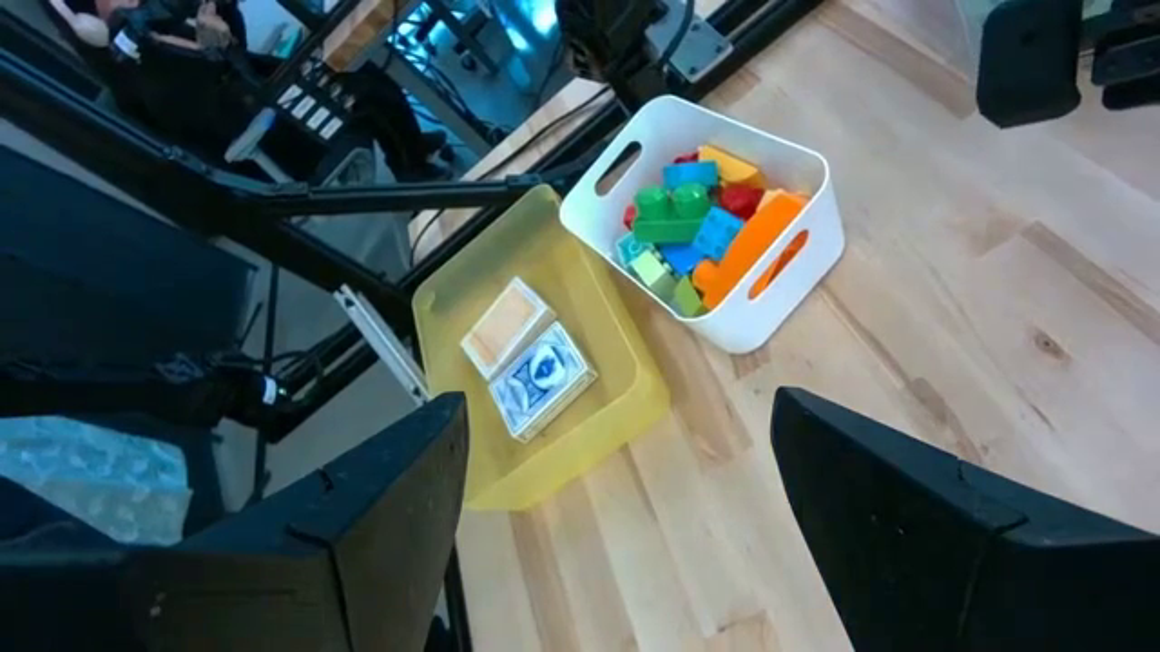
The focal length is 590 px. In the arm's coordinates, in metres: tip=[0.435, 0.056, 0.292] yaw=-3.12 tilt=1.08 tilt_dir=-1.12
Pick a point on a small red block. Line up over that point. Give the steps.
Small red block: at (738, 200)
Where the gripper would land: (951, 599)
Offset right in the picture ≈ -0.052 m
Offset up in the picture ≈ 0.277 m
Picture right, in the arm's axes = (cos(yaw), sin(yaw)) = (cos(-3.12), sin(-3.12)) = (-1.000, -0.022)
Picture up, in the arm's axes = (-sin(yaw), cos(yaw)) = (0.022, -1.000)
Move = offset right × picture right + offset up × picture up = -0.052 × (-1.000, -0.022) + 0.277 × (0.022, -1.000) = (0.058, -0.276) m
Target = tip + move = (0.435, 0.056) + (0.058, -0.276) = (0.493, -0.220) m
Length of the move = √(0.058² + (-0.276)²) = 0.282 m
Lined up to begin with (within 0.02 m)? 0.282 ≥ 0.02, so no
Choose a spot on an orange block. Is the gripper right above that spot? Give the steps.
Orange block: at (715, 279)
Where the gripper would land: (951, 599)
Offset right in the picture ≈ -0.077 m
Offset up in the picture ≈ 0.208 m
Picture right, in the arm's axes = (cos(yaw), sin(yaw)) = (cos(-3.12), sin(-3.12)) = (-1.000, -0.022)
Picture up, in the arm's axes = (-sin(yaw), cos(yaw)) = (0.022, -1.000)
Move = offset right × picture right + offset up × picture up = -0.077 × (-1.000, -0.022) + 0.208 × (0.022, -1.000) = (0.082, -0.206) m
Target = tip + move = (0.435, 0.056) + (0.082, -0.206) = (0.517, -0.150) m
Length of the move = √(0.082² + (-0.206)²) = 0.222 m
Lined up (within 0.02 m)? 0.222 ≥ 0.02, so no
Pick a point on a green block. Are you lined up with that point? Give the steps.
Green block: at (649, 270)
Where the gripper would land: (951, 599)
Offset right in the picture ≈ -0.134 m
Offset up in the picture ≈ 0.248 m
Picture right, in the arm's axes = (cos(yaw), sin(yaw)) = (cos(-3.12), sin(-3.12)) = (-1.000, -0.022)
Picture up, in the arm's axes = (-sin(yaw), cos(yaw)) = (0.022, -1.000)
Move = offset right × picture right + offset up × picture up = -0.134 × (-1.000, -0.022) + 0.248 × (0.022, -1.000) = (0.139, -0.245) m
Target = tip + move = (0.435, 0.056) + (0.139, -0.245) = (0.574, -0.189) m
Length of the move = √(0.139² + (-0.245)²) = 0.282 m
Lined up (within 0.02 m)? 0.282 ≥ 0.02, so no
